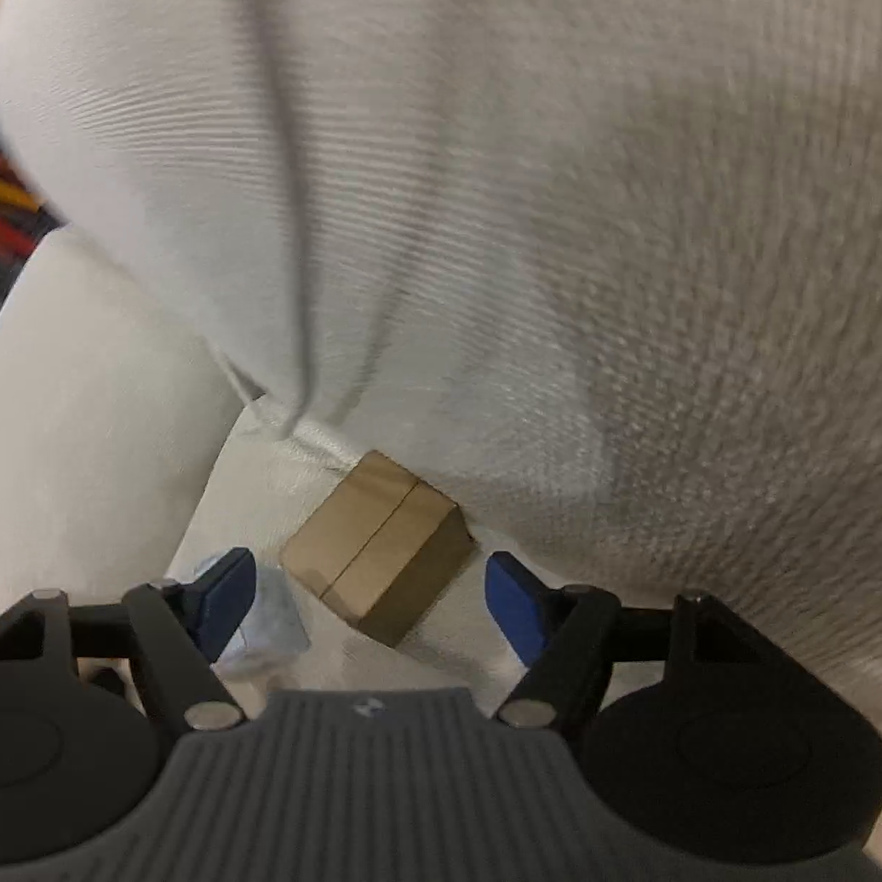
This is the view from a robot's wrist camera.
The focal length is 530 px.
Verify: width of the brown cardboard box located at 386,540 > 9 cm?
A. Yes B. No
B
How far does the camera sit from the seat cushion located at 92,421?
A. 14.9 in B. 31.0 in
A
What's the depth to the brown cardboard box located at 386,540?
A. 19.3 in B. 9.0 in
B
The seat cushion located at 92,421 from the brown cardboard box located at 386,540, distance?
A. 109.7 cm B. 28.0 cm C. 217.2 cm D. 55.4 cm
B
